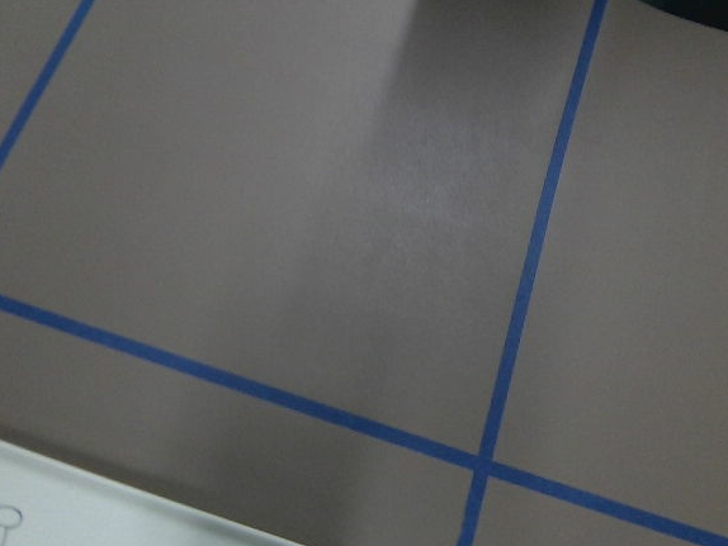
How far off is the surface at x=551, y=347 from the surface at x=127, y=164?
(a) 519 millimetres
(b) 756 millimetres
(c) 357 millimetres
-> (c)
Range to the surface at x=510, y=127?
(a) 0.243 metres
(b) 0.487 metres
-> (b)
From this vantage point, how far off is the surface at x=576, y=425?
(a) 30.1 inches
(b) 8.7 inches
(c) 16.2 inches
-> (c)
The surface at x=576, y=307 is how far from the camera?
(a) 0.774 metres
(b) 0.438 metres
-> (b)
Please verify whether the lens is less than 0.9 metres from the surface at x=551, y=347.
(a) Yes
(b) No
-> (a)
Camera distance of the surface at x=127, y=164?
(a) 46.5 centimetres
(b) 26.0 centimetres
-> (a)
